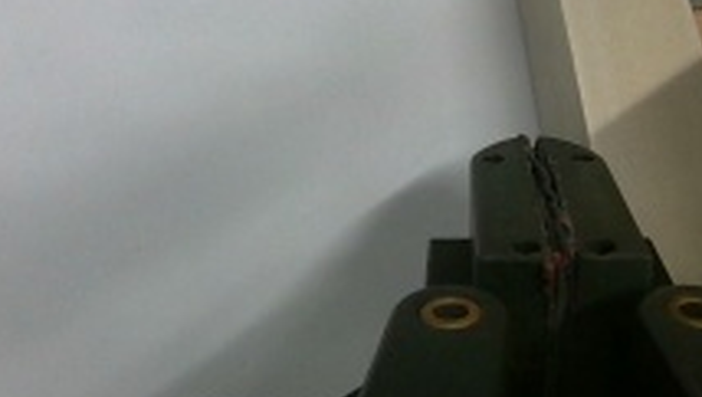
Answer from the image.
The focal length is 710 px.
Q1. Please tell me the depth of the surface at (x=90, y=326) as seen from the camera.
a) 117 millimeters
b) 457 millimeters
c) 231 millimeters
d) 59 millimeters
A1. a)

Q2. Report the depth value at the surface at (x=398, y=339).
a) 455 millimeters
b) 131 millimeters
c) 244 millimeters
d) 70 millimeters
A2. d)

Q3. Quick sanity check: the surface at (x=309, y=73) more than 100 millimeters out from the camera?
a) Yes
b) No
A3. a)

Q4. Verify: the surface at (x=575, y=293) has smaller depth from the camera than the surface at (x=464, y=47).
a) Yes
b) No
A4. a)

